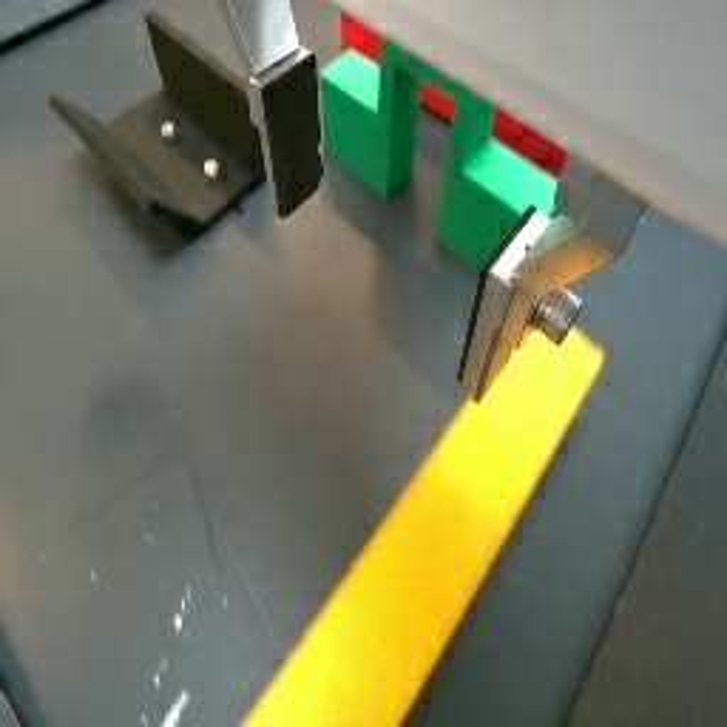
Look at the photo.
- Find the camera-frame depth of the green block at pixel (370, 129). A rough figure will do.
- It's 0.28 m away.
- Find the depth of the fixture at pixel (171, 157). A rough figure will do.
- It's about 0.31 m away.
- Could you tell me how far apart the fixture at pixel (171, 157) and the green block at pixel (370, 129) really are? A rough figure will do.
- Somewhere around 0.14 m.
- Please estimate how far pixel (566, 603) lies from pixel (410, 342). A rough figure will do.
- Straight line: 0.12 m.
